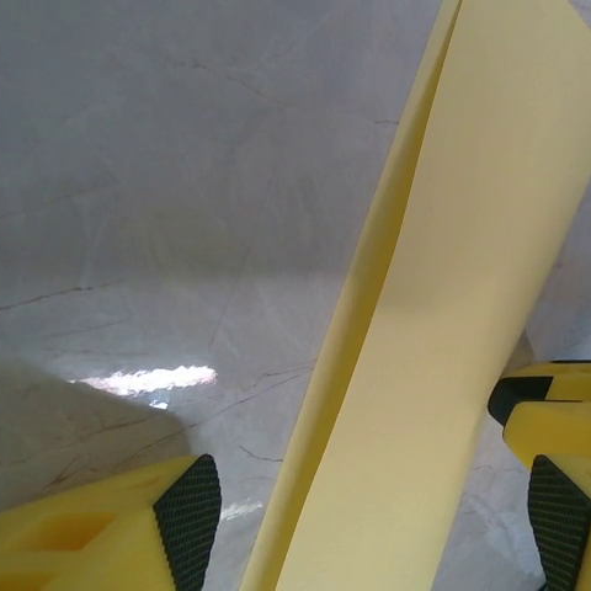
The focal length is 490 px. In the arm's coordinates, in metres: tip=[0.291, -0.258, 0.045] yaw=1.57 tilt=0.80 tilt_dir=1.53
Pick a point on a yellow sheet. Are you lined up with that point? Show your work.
Yellow sheet: pixel (516, 95)
Going straight down, the gripper lands at: (285, 413)
Offset right in the picture ≈ 0.079 m
Offset up in the picture ≈ 0.062 m
Picture right, in the arm's axes = (cos(yaw), sin(yaw)) = (cos(1.57), sin(1.57)) = (0.001, 1.000)
Picture up, in the arm's axes = (-sin(yaw), cos(yaw)) = (-1.000, 0.001)
Move = offset right × picture right + offset up × picture up = 0.079 × (0.001, 1.000) + 0.062 × (-1.000, 0.001) = (-0.062, 0.079) m
Goal = tip + move = (0.291, -0.258) + (-0.062, 0.079) = (0.229, -0.179) m
Length of the move = √((-0.062)² + 0.079²) = 0.100 m
Lined up (within 0.02 m)? 0.100 ≥ 0.02, so no
